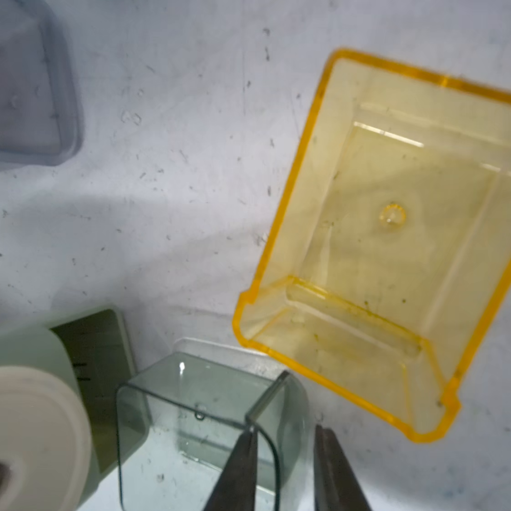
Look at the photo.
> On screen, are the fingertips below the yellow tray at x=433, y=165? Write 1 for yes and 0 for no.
1
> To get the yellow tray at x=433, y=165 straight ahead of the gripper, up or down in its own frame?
up
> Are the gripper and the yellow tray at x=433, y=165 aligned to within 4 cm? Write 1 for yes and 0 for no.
0
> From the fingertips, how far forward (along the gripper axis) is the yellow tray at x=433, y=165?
2.2 cm
